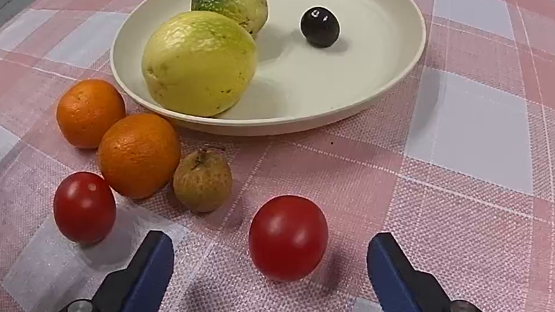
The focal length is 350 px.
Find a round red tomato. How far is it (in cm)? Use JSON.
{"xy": [287, 236], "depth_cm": 11.2}
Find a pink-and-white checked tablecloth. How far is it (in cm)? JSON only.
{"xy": [471, 146], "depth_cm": 15.8}
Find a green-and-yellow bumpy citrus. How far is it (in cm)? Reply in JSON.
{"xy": [231, 0], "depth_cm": 20.0}
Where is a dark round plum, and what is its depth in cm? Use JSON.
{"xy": [320, 26], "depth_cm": 19.7}
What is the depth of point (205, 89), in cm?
15.5
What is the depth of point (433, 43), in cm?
21.1
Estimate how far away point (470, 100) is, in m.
0.178
